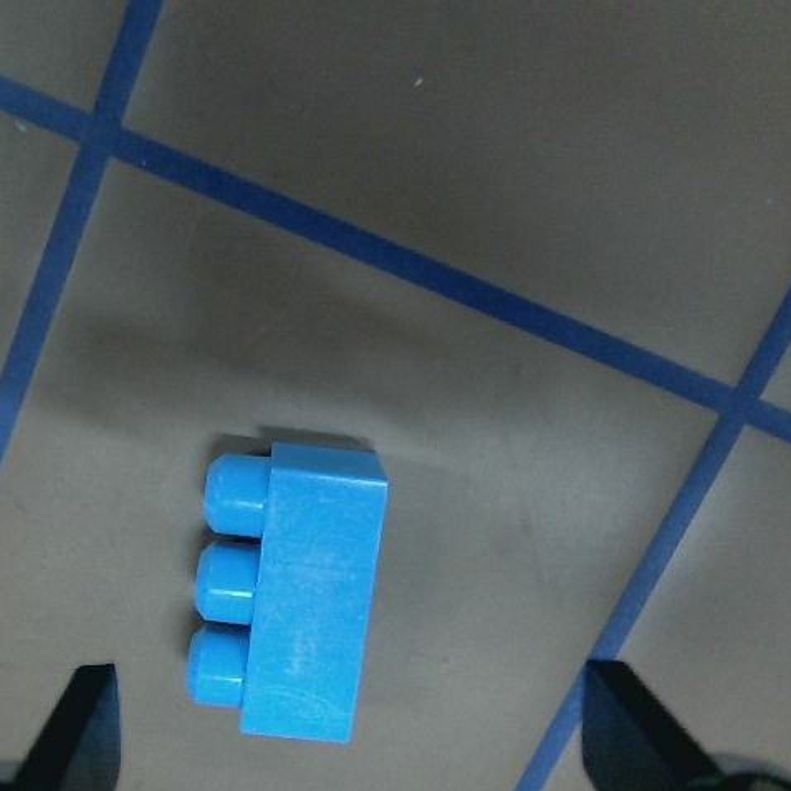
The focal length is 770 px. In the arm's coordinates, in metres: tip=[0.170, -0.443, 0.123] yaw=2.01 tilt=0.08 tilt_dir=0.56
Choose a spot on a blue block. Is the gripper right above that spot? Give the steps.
Blue block: at (285, 596)
Spot straight below the gripper: (334, 537)
Offset right in the image ≈ -0.016 m
Offset up in the image ≈ -0.019 m
Image right, in the arm's axes = (cos(yaw), sin(yaw)) = (cos(2.01), sin(2.01)) = (-0.425, 0.905)
Image up, in the arm's axes = (-sin(yaw), cos(yaw)) = (-0.905, -0.425)
Move = offset right × image right + offset up × image up = -0.016 × (-0.425, 0.905) + (-0.019) × (-0.905, -0.425) = (0.024, -0.006) m
New position = tip + move = (0.170, -0.443) + (0.024, -0.006) = (0.194, -0.449) m
Length of the move = √(0.024² + (-0.006)²) = 0.025 m
Lined up (within 0.02 m)? 0.025 ≥ 0.02, so no
